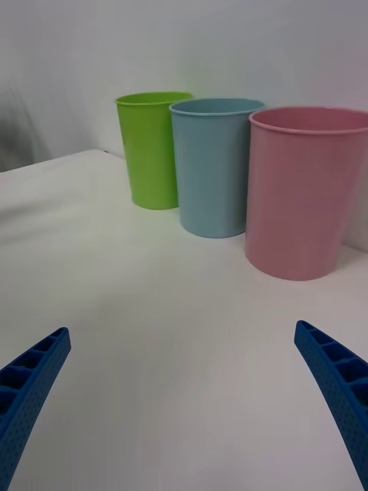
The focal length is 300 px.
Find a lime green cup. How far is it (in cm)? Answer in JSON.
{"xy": [152, 149], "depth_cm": 59.7}
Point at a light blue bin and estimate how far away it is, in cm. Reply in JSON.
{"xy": [214, 165], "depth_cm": 48.9}
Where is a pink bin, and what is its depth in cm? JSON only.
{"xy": [307, 192], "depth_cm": 38.3}
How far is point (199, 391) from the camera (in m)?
0.32
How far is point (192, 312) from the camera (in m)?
0.42
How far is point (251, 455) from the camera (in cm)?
26.9
